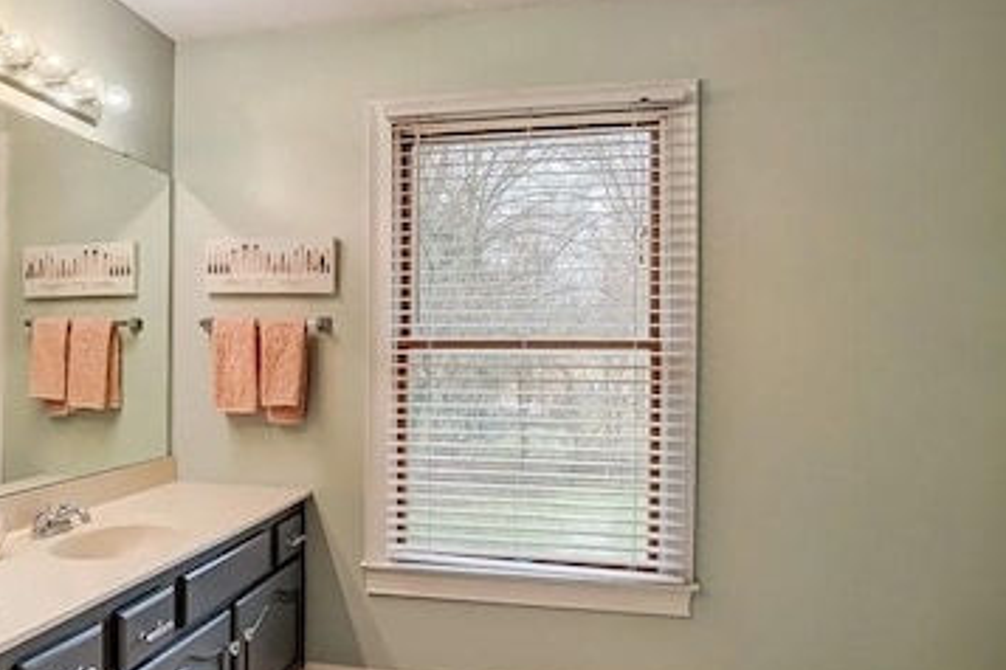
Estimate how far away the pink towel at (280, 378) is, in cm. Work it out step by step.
Endpoints: (284, 319), (284, 424)
Actual size ≈ 37.3 cm
Apparent size = 424 − 319 = 105 px
Focal length ≈ 730 px
Depth = focal length × actual size / apparent size = 730 × 37.3 / 105 = 259.3 cm
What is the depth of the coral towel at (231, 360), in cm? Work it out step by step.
Endpoints: (233, 316), (236, 416)
Actual size ≈ 35.8 cm
Apparent size = √((236 − 233)² + (416 − 316)²) = 100 px
Depth = focal length × actual size / apparent size = 730 × 35.8 / 100 = 261.3 cm
